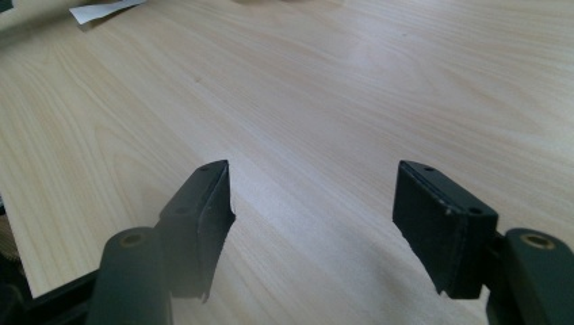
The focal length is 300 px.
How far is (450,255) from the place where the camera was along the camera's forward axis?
0.071 meters

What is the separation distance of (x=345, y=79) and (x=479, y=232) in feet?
0.504

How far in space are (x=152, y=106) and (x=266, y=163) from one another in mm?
110

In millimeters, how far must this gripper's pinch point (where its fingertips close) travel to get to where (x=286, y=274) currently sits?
48

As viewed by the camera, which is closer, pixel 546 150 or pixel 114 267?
pixel 114 267

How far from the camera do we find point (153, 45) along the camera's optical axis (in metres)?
0.273

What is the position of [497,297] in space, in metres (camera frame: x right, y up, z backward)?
(0.046, -0.030, -0.064)

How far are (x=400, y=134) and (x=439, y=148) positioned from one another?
21mm

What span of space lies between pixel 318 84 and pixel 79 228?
17.1 centimetres

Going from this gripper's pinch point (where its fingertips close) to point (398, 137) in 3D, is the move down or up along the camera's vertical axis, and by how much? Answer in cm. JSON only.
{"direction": "up", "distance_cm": 2.0}

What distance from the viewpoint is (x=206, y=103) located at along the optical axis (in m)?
0.210

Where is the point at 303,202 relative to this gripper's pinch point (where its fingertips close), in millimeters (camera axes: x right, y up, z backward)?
(0, -14, -39)

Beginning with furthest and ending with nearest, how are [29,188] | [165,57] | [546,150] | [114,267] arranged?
[165,57] → [29,188] → [546,150] → [114,267]

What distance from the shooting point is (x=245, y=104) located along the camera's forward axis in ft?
0.665

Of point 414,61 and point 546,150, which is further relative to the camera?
point 414,61

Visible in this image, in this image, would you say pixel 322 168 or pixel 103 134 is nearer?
pixel 322 168

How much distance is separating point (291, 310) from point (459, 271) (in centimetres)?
7.5

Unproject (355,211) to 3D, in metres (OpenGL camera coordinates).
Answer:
(0.034, -0.024, -0.144)

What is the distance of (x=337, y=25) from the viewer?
0.242 m

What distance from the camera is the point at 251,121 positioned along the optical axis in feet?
0.631

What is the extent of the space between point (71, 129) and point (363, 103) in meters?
0.215

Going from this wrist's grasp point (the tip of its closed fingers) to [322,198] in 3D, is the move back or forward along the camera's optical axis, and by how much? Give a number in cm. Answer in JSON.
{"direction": "forward", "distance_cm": 3.8}

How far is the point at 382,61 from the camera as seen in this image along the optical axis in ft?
0.675

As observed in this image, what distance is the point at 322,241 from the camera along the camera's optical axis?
0.451 feet

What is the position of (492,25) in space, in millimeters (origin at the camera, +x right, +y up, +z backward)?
(148, 99, -210)

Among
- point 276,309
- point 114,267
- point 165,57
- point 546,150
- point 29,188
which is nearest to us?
point 114,267

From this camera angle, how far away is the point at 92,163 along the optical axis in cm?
19.4
